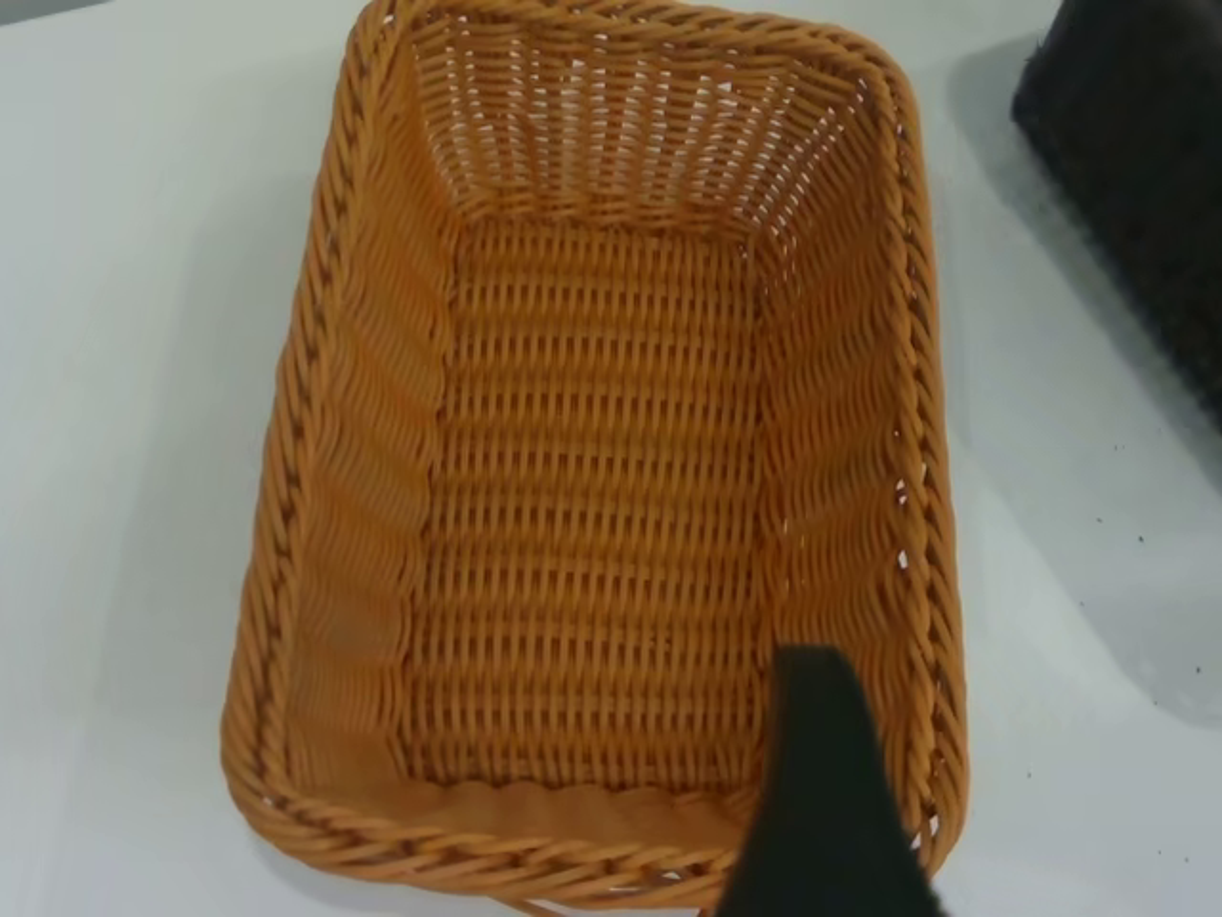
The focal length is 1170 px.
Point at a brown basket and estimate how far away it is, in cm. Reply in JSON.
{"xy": [608, 444], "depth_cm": 43.4}
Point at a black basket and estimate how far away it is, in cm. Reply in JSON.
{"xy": [1117, 104], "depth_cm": 45.7}
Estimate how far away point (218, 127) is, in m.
0.477
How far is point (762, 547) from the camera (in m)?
0.424
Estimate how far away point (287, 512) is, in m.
0.333
